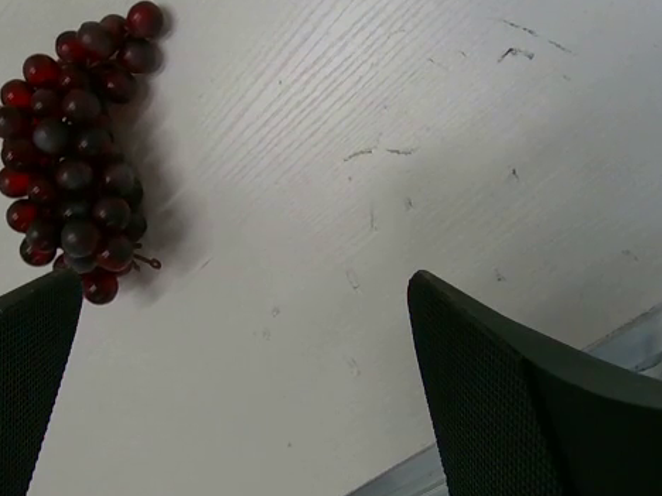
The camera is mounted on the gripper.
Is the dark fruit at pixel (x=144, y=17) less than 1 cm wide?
nope
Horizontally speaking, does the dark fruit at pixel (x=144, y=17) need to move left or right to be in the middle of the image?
right
